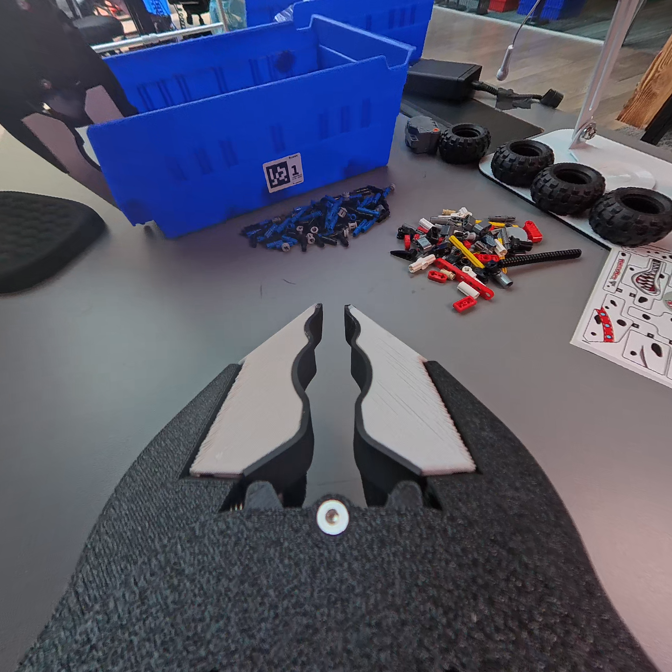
**Does the sticker sheet seen at (632,319) sit beyond the 18 in mark from the camera? Return a boolean.**
False

**How far does point (340,456) lie from the point of view of this shot, in inches?**
6.5 in.

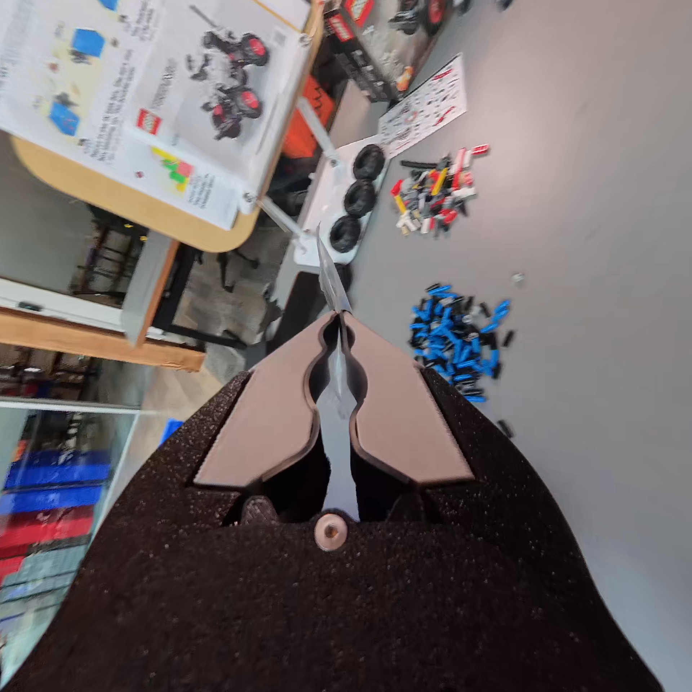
**Does point (407,124) sit beyond the 10 in mark from the camera? Return a boolean.**
True

**How far does point (235,283) lie from the point of view of this shot, in inches?**
95.8 in.

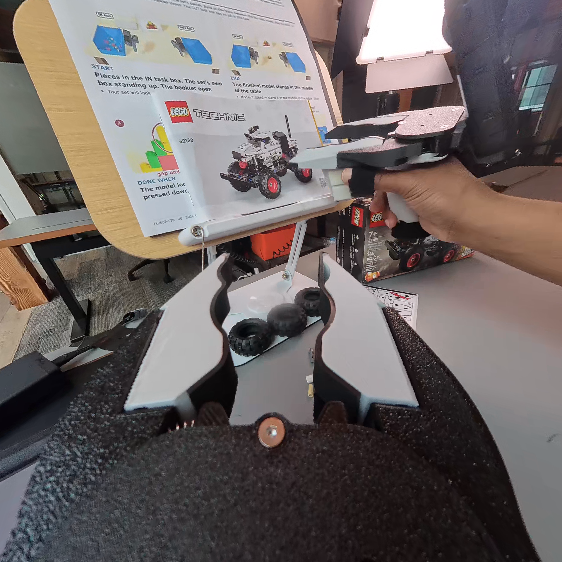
**Does the stand seen at (264,291) sit beyond the 30 in mark from the camera? Return a boolean.**
False

**How far does the instruction booklet seen at (243,158) lie from the point of view of this shot, in inches?**
10.4 in.

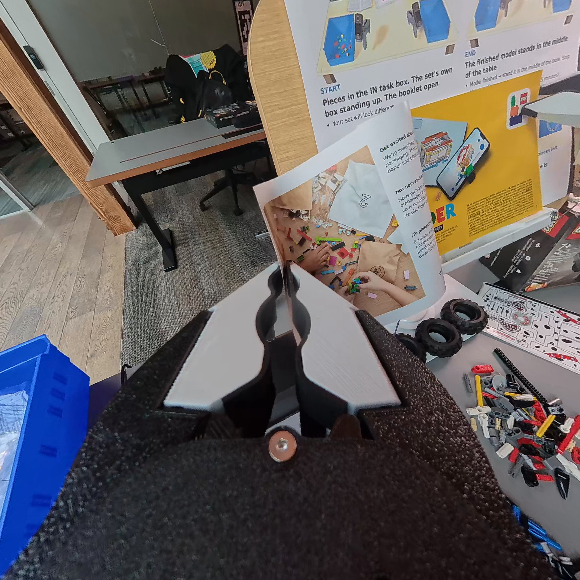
**Does the white stand seen at (502,238) sit beyond the 20 in mark from the camera? Return a boolean.**
False

**How far does the curled photo page seen at (348,238) lie from the point of view of this shot, in inches?**
5.9 in.

